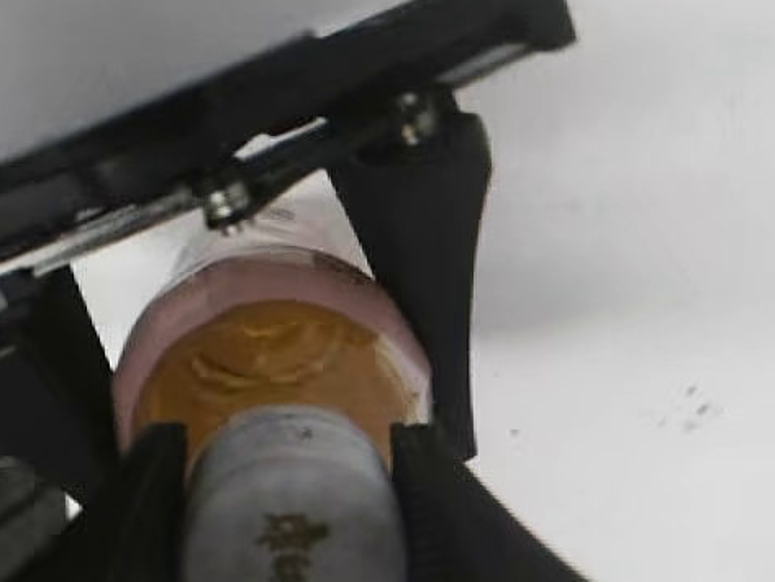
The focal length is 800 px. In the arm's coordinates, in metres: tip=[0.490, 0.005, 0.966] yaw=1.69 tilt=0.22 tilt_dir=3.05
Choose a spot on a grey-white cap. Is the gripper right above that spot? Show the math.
Grey-white cap: pixel (295, 536)
Where the gripper would land: (293, 488)
Offset right in the picture ≈ -0.001 m
Offset up in the picture ≈ 0.003 m
Picture right, in the arm's axes = (cos(yaw), sin(yaw)) = (cos(1.69), sin(1.69)) = (-0.119, 0.993)
Picture up, in the arm's axes = (-sin(yaw), cos(yaw)) = (-0.993, -0.119)
Move = offset right × picture right + offset up × picture up = -0.001 × (-0.119, 0.993) + 0.003 × (-0.993, -0.119) = (-0.003, -0.001) m
Goal = tip + move = (0.490, 0.005) + (-0.003, -0.001) = (0.487, 0.004) m
Length of the move = √((-0.003)² + (-0.001)²) = 0.003 m
Lined up (within 0.02 m)? 0.003 < 0.02, so yes
